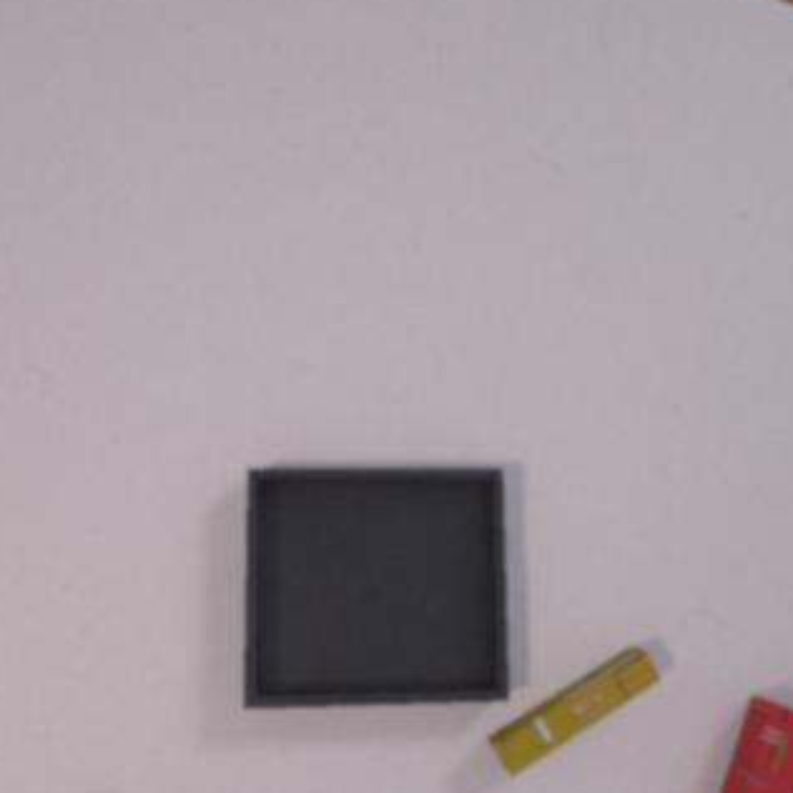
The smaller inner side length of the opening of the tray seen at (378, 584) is 2.9 in.
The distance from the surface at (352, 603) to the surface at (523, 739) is 3.0 in.
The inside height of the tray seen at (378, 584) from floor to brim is 0.5 in.
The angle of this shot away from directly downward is 14 deg.
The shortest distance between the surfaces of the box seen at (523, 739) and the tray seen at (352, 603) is 0.4 in.
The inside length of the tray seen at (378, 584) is 3.3 in.
